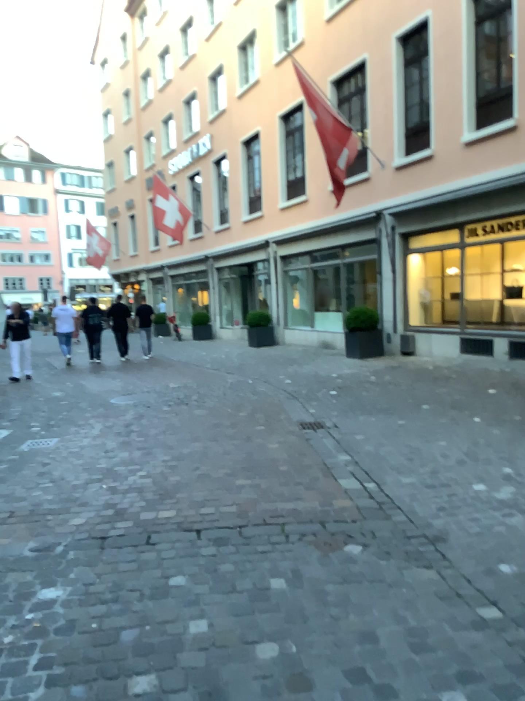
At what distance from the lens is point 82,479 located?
4449 millimetres

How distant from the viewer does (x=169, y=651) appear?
2156 millimetres

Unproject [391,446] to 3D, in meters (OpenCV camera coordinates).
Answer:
(1.10, 0.88, 4.87)

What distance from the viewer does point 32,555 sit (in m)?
3.12

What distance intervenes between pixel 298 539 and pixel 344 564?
14.7 inches

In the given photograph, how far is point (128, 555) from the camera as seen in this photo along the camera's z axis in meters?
3.01

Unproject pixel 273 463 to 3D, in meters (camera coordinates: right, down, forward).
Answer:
(0.10, 0.97, 4.63)

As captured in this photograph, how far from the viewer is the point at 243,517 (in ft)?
11.5

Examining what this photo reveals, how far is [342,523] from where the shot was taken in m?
3.41

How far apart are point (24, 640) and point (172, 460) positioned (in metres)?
2.56

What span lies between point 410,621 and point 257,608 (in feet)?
2.08

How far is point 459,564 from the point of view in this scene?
112 inches

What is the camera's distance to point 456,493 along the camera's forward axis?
3.81m

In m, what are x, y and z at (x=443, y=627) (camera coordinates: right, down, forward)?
(0.73, 1.14, 2.31)

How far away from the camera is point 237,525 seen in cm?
339
